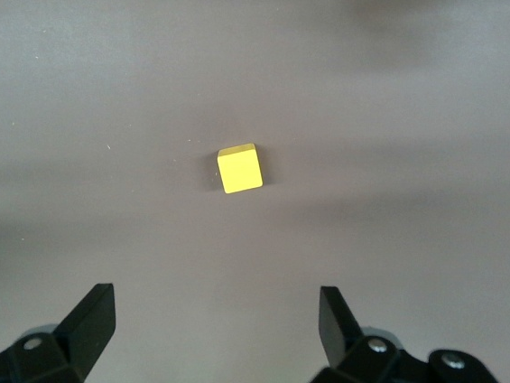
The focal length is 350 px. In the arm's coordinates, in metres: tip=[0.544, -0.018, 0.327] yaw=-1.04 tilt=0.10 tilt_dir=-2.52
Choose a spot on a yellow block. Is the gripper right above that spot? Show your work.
Yellow block: at (237, 161)
Where the gripper would land: (230, 168)
Error right in the picture ≈ 0.010 m
Error up in the picture ≈ 0.008 m
Picture right, in the arm's axes = (cos(yaw), sin(yaw)) = (cos(-1.04), sin(-1.04)) = (0.506, -0.862)
Picture up, in the arm's axes = (-sin(yaw), cos(yaw)) = (0.862, 0.506)
Move = error right * picture right + error up * picture up = 0.010 * (0.506, -0.862) + 0.008 * (0.862, 0.506) = (0.012, -0.005) m
Goal = tip + move = (0.544, -0.018) + (0.012, -0.005) = (0.556, -0.023) m
Distance to move = sqrt(0.012^2 + (-0.005)^2) = 0.013 m
Lined up (within 0.02 m)? 0.013 < 0.02, so yes
